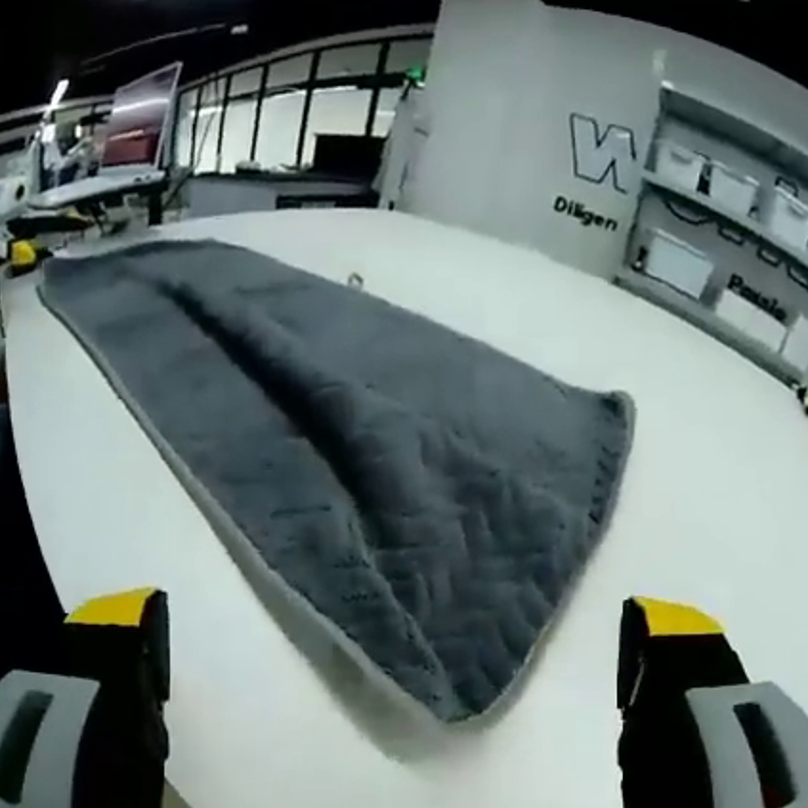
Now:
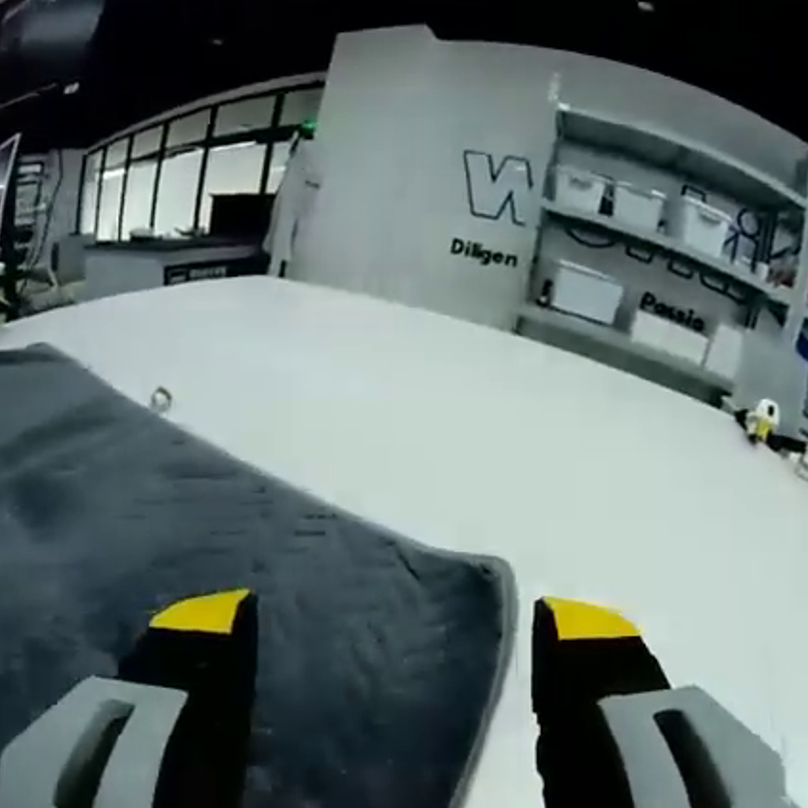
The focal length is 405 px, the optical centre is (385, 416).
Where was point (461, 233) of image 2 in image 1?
[565, 193]
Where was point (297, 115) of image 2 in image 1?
[402, 64]
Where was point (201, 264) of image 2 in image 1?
[312, 197]
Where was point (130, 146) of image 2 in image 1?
[228, 85]
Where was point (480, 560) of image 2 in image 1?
[610, 393]
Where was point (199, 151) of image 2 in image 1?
[301, 93]
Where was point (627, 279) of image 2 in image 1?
[717, 258]
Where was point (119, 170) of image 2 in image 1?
[216, 108]
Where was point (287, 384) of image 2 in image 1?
[449, 286]
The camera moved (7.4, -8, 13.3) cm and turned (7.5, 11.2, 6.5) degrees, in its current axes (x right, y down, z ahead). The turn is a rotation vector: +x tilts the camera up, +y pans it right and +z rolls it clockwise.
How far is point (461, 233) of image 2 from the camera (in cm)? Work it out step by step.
Match in image 1: (565, 193)
Lens distortion: too large to triangulate
Depth by eye: about 242.8 cm
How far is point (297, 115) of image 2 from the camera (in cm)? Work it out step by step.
Match in image 1: (402, 64)
Lens distortion: too large to triangulate
Depth by eye: about 306.4 cm
